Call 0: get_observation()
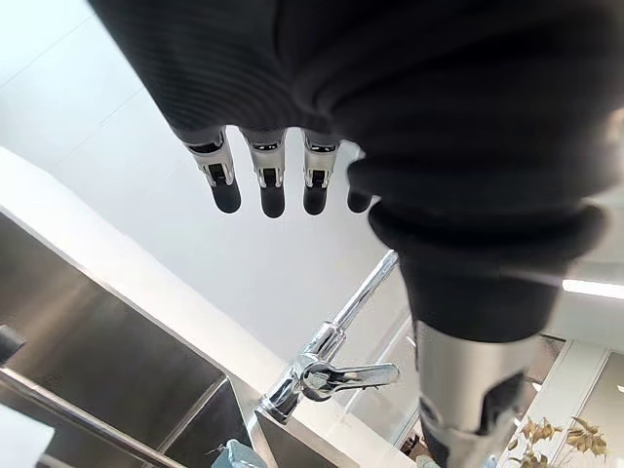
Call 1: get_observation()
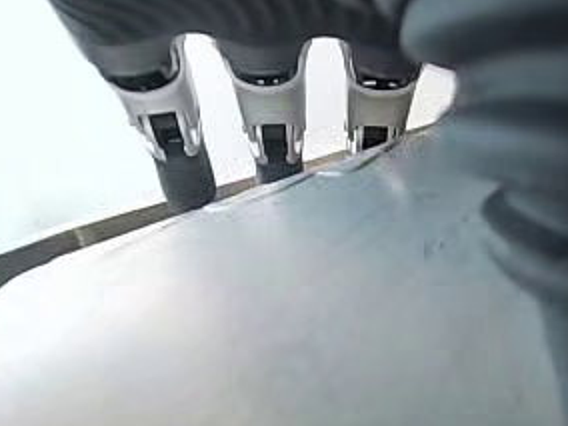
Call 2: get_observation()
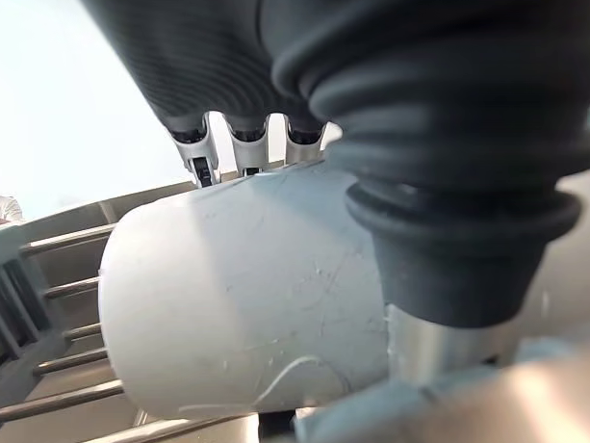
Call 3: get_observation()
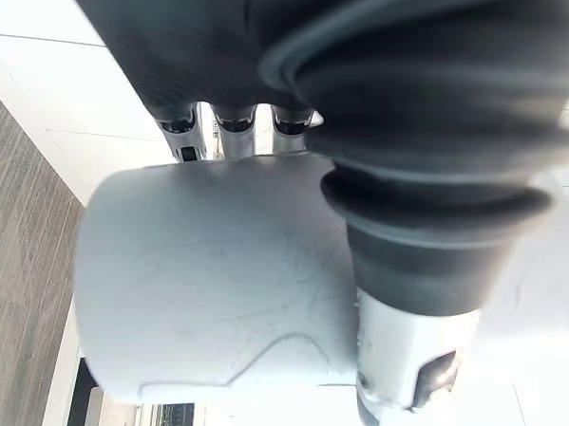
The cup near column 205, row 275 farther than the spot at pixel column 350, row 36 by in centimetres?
3.5 cm

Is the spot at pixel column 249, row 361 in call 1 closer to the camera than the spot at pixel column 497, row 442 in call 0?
Yes

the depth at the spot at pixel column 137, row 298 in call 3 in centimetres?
8.4 cm

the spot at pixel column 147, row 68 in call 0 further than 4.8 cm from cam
Yes

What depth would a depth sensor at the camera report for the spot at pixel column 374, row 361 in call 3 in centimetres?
7.4 cm

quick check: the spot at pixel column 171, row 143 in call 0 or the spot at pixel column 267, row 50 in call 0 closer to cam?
The spot at pixel column 267, row 50 in call 0

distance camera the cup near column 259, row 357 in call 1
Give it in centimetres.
7.8 cm

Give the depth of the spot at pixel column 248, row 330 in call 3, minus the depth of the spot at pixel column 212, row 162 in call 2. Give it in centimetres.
-5.3 cm

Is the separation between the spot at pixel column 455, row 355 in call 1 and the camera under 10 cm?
Yes

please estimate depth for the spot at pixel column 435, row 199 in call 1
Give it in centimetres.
7.9 cm

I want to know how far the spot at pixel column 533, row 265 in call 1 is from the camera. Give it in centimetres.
6.1 cm

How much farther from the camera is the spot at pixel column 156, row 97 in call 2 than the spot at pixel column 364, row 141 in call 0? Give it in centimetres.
2.2 cm

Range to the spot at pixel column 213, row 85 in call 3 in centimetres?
8.0 cm

